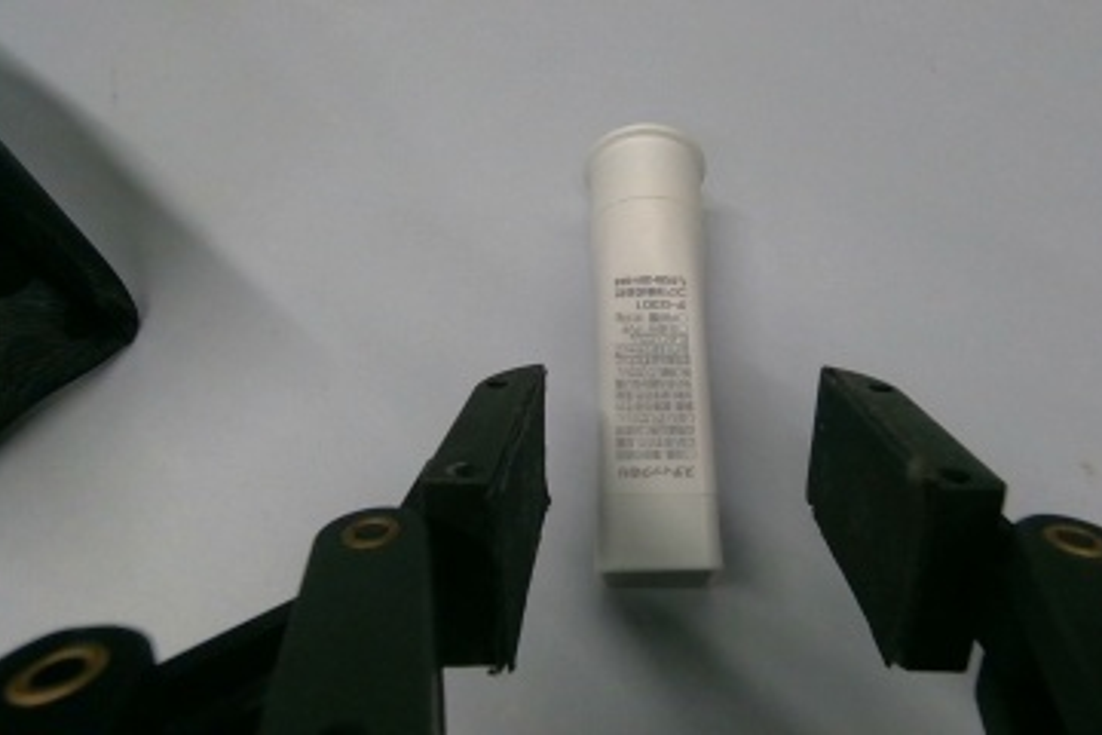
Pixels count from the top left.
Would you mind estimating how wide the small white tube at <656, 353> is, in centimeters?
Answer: 1.9 cm
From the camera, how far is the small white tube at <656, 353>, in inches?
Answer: 4.6 in
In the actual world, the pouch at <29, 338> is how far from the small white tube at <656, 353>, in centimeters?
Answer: 12.2 cm
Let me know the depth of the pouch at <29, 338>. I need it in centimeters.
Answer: 12.9 cm
